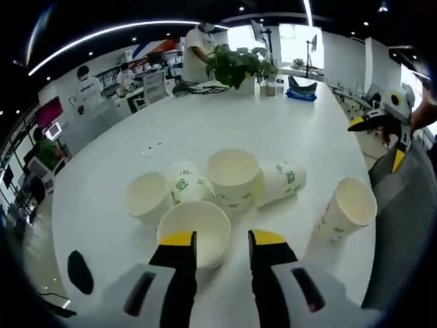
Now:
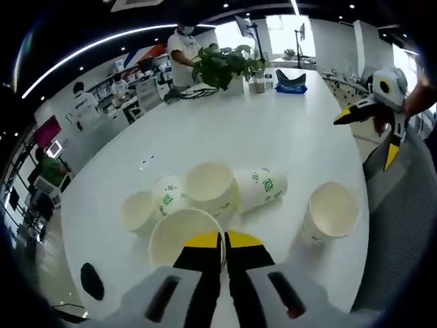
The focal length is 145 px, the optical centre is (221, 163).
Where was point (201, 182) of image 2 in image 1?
[225, 167]
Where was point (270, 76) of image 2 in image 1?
[282, 81]
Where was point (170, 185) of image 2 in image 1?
[185, 169]
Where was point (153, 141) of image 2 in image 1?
[160, 130]
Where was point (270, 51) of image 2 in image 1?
[280, 59]
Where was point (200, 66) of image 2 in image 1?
[215, 63]
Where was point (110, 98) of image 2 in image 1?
[115, 87]
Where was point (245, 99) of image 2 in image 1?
[255, 100]
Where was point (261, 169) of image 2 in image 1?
[283, 162]
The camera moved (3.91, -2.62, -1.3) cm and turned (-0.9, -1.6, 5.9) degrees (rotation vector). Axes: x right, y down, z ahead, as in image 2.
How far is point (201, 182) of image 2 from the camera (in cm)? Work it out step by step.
Match in image 1: (225, 167)
Lens distortion: small
Corrected for the turn = (225, 167) rotated by (0.9, 1.6, -5.9) degrees = (229, 164)
Parallax in x = 229 − 201 = 28 px
Pixels from centre = 229 − 221 = 8 px
Depth = (focal length × move right − pixels from centre × move ahead) ÷ parallax = (145 × 3.91 − 8 × (-1.3)) ÷ 28 = (566.95 − (-10.4)) ÷ 28 = 577.35 ÷ 28 = 20.6 cm
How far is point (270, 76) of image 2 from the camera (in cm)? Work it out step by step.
Match in image 1: (282, 81)
Lens distortion: too large to triangulate
Depth ≈ 68.6 cm
